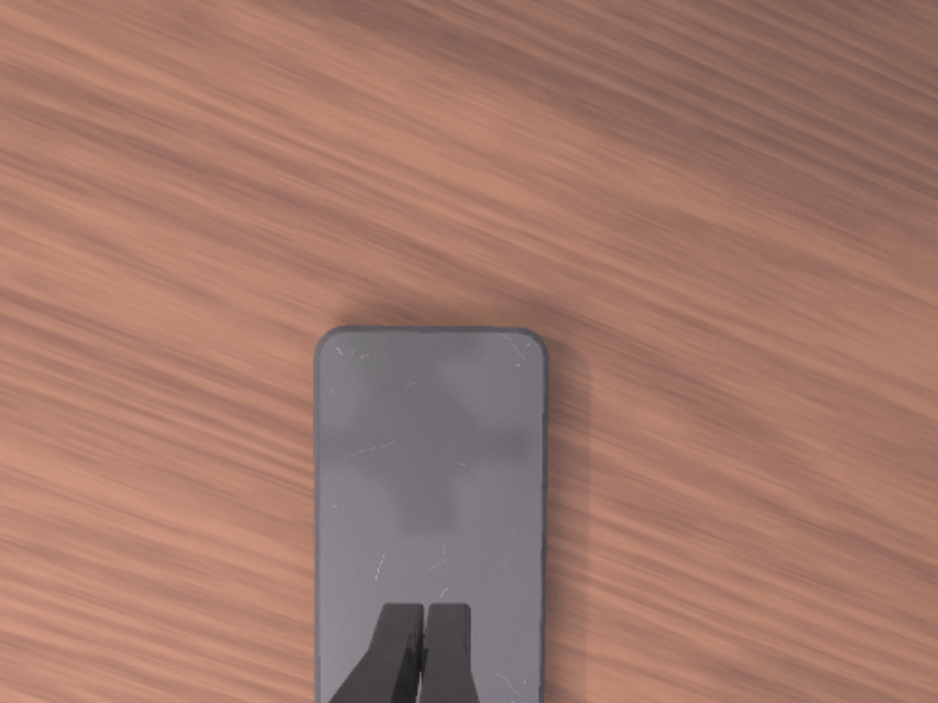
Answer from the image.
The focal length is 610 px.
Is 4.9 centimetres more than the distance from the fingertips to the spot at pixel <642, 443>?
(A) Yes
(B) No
B
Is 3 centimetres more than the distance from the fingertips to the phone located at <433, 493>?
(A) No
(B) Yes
A
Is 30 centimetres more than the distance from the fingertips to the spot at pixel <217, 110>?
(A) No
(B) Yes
B
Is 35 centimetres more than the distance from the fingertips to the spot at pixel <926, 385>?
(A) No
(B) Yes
B
